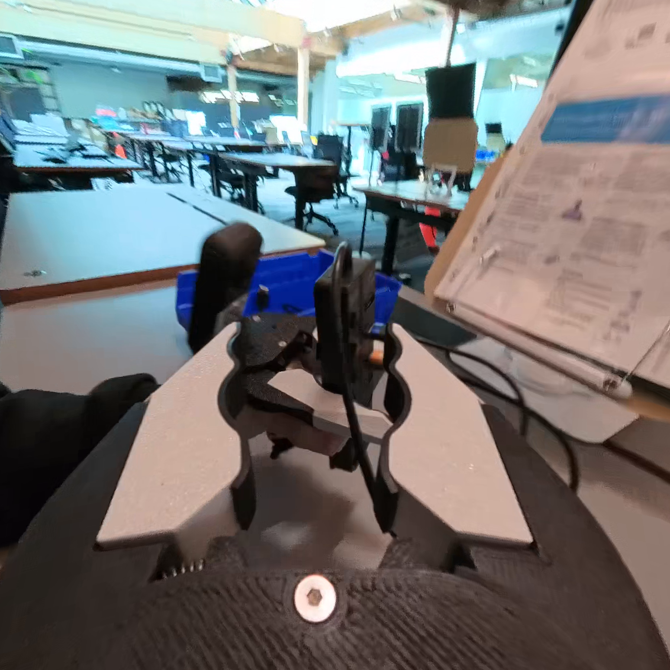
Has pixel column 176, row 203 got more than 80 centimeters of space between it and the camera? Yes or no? Yes.
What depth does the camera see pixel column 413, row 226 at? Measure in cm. 296.5
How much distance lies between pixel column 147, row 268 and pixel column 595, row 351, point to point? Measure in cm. 79.8
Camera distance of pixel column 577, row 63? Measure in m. 0.467
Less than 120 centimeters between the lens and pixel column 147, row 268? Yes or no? Yes.
